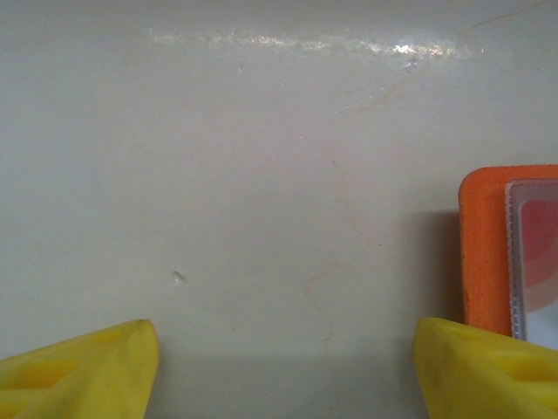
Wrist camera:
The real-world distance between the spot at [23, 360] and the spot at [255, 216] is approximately 6.5 cm.
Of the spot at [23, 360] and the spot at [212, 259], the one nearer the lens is the spot at [23, 360].
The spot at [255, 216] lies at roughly 10.6 cm from the camera.
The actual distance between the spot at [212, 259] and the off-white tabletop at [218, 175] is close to 2.6 cm.
